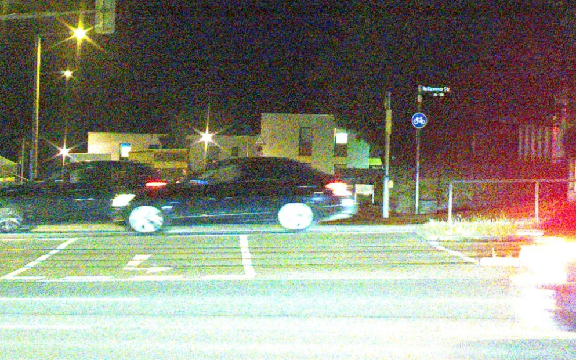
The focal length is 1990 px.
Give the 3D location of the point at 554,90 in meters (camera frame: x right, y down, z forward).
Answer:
(7.83, -2.61, 58.27)

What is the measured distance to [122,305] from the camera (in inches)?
785

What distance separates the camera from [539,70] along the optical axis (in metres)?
54.0

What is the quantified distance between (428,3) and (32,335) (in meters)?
42.9

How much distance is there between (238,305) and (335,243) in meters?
12.7

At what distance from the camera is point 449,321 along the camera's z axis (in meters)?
18.2

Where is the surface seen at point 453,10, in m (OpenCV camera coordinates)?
(4.86, -4.95, 58.14)

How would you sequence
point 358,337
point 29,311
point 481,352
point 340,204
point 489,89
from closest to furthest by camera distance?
point 481,352, point 358,337, point 29,311, point 340,204, point 489,89

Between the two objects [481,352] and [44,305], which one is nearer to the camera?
[481,352]

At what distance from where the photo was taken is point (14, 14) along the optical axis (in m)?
52.6

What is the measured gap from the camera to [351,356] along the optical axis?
1533cm

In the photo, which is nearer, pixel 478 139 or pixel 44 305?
pixel 44 305

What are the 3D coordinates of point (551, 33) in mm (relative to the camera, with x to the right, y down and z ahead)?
(7790, -4288, 58426)

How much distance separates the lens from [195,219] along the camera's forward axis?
36.8 meters

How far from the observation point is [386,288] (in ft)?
72.0

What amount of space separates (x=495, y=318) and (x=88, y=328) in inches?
160

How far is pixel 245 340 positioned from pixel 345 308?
315 cm

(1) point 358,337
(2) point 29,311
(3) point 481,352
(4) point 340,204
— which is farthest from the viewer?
(4) point 340,204

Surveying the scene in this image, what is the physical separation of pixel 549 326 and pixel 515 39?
43.4 metres

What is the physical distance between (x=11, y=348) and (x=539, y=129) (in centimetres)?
5657

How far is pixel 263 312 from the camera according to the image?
1924 cm

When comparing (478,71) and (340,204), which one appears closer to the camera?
(340,204)

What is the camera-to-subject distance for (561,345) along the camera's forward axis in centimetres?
1460
